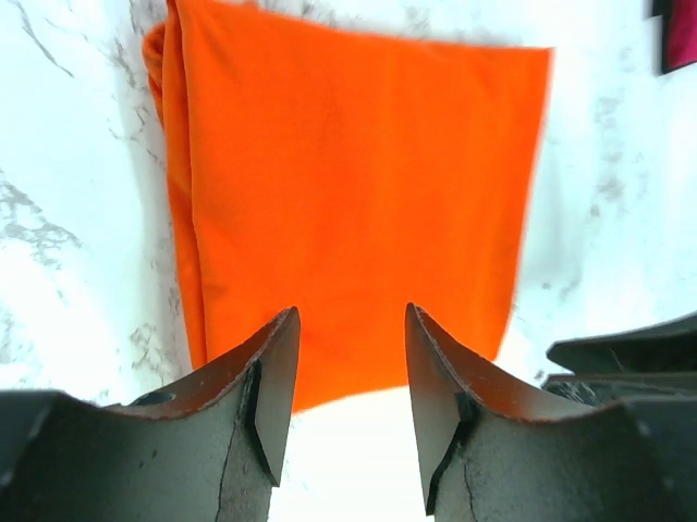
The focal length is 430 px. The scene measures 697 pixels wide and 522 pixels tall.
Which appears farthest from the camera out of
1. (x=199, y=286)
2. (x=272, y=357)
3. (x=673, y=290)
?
(x=673, y=290)

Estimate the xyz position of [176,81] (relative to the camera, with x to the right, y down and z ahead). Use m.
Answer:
(-0.074, -0.076, 0.176)

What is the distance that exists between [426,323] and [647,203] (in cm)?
38.7

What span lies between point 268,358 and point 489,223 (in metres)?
0.202

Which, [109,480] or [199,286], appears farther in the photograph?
[199,286]

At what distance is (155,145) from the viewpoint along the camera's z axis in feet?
0.643

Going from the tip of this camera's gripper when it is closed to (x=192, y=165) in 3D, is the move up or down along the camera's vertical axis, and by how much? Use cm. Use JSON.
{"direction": "up", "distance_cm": 6.0}

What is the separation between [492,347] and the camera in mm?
293

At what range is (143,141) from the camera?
19.4 centimetres

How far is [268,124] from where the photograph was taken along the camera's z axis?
0.188 metres

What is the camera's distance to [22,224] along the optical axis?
7.05 inches

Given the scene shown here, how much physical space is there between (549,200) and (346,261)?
201 millimetres

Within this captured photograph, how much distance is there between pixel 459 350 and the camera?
104 millimetres

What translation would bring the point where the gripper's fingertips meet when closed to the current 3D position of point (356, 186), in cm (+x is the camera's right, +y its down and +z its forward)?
(0.3, -5.6, 6.2)

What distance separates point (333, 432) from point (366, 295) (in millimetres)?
111

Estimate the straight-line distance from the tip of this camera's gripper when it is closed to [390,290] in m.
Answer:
0.089

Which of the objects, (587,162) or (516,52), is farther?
(587,162)

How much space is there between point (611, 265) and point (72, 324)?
423 mm

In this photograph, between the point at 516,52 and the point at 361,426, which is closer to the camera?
the point at 516,52

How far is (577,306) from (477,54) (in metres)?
0.254

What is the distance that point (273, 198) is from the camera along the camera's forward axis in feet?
0.643

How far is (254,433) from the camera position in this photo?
8.5 centimetres

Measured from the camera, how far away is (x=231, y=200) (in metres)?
0.189

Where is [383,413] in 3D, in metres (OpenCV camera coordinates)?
(0.021, 0.106, 0.300)

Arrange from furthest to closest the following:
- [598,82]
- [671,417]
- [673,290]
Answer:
[673,290] > [598,82] > [671,417]

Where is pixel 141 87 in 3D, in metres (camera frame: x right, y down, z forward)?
(-0.096, -0.078, 0.189)

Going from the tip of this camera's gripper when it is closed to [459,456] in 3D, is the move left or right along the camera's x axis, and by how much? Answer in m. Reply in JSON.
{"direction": "right", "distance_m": 0.020}
